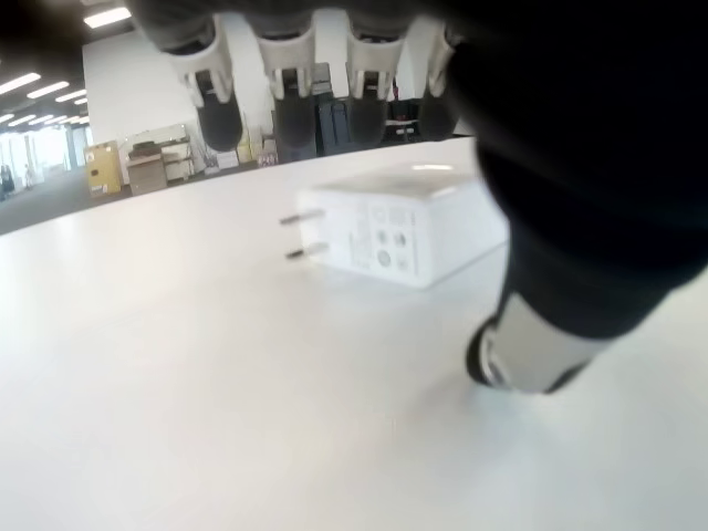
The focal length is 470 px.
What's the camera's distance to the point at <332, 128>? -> 4.32 m or so.
